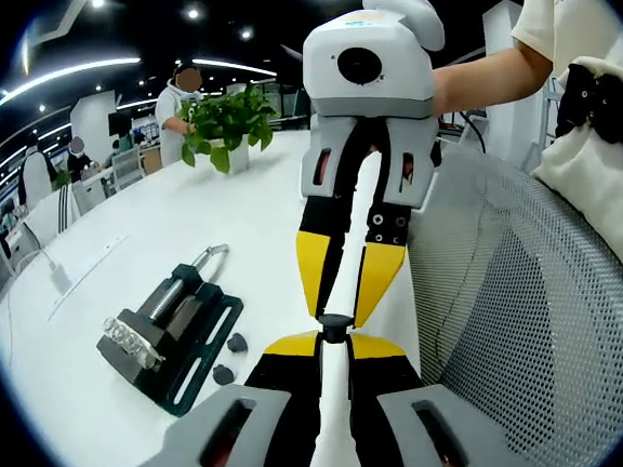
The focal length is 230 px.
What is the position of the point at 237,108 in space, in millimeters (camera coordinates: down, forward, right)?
(-389, 616, -238)

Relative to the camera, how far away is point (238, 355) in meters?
0.184

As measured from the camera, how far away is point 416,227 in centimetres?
34.1

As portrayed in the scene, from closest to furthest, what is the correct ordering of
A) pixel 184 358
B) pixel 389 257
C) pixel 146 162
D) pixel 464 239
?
1. pixel 389 257
2. pixel 184 358
3. pixel 464 239
4. pixel 146 162

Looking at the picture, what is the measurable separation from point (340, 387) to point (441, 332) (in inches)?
4.84

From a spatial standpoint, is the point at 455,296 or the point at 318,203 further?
the point at 455,296

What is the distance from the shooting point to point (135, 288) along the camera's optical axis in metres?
0.263

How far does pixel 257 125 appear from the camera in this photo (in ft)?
2.235

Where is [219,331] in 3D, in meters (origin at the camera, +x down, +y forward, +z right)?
(0.097, 0.202, -0.094)

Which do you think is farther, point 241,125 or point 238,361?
point 241,125

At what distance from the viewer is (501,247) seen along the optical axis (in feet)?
0.569

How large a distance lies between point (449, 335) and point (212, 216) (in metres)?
0.461

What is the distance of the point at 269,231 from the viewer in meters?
0.379

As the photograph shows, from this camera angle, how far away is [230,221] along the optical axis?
0.425m

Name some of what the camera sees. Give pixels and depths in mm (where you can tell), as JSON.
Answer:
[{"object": "stopper", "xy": [335, 328], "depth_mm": 115}, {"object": "mesh chair", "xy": [537, 308]}]

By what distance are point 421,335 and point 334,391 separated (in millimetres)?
123

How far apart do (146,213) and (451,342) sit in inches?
27.93

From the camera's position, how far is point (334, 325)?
0.116 meters
